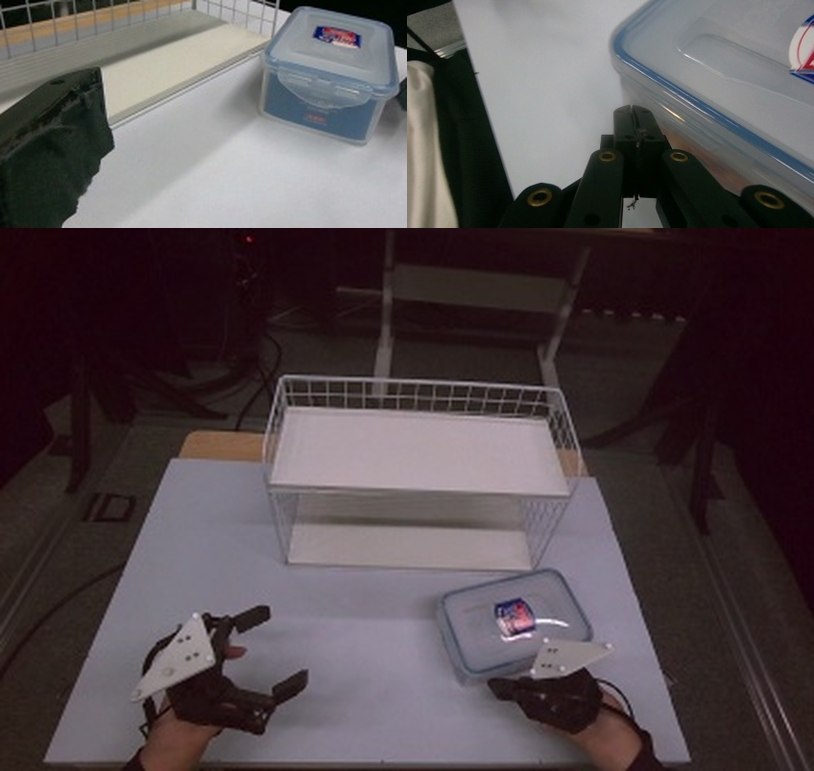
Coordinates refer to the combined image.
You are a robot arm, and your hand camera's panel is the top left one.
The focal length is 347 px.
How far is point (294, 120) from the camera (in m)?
0.34
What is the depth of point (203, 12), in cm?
60.7
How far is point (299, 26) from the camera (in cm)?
39.5
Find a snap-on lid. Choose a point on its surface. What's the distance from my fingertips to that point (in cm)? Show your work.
Where the fingertips would meet: pixel (275, 90), depth ~ 11.2 cm
Snap-on lid: pixel (332, 50), depth ~ 34.5 cm
Ahead = object depth - fingertip depth = 34.5 - 11.2 = 23.3 cm
Right of the fingertips ~ 7.9 cm
Down from the fingertips ~ -2.6 cm
Distance = sqrt(ahead**2 + right**2 + down**2) = sqrt(23.3**2 + 7.9**2 + (-2.6)**2) = 24.7 cm
